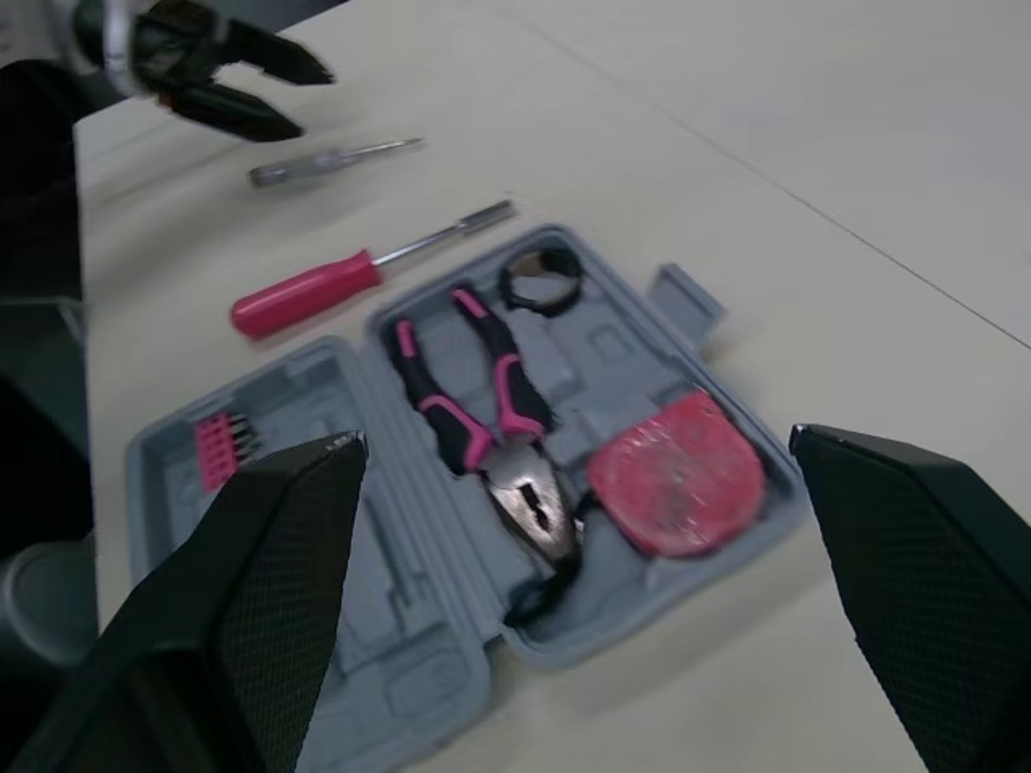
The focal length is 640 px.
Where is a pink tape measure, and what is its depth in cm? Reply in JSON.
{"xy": [674, 479], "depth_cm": 23.0}
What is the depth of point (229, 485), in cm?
7.4
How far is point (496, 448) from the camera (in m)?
0.26
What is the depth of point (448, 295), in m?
0.33
